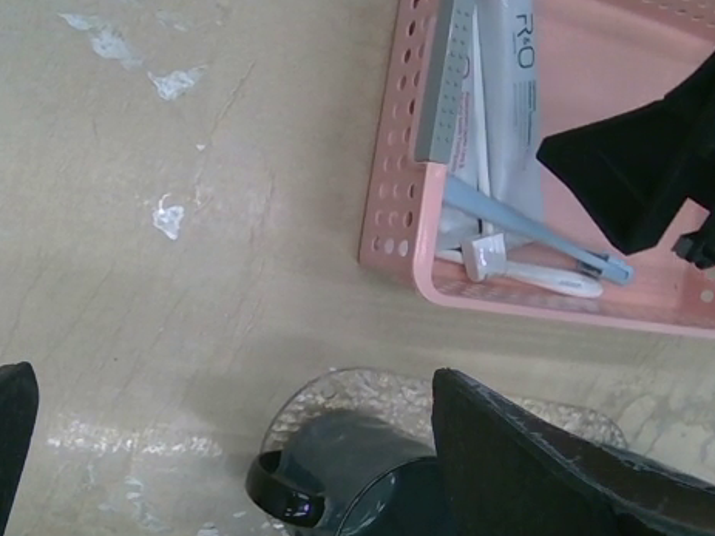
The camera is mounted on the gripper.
the toothbrush at (462, 196) side relative to gripper (left/right): right
fingertip plane to the toothbrush at (462, 196): 8.1 inches
